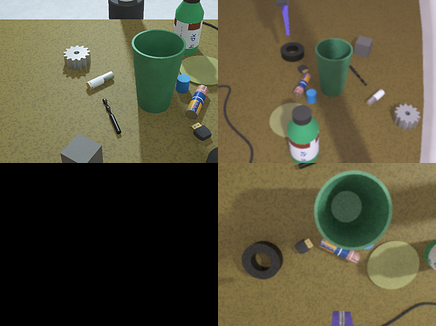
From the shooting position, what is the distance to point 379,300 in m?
0.324

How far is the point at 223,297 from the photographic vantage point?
1.100ft

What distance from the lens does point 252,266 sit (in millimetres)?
297

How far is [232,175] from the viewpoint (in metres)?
0.283

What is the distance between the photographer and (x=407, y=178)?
272mm

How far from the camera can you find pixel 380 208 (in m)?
0.201

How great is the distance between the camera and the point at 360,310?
1.085 feet

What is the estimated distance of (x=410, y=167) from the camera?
269mm

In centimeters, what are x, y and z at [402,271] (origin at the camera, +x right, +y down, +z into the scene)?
(12.8, 4.6, 30.4)

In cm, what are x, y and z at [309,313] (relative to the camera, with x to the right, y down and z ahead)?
(-3.2, 12.8, 33.6)

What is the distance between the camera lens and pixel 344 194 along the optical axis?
0.278 meters
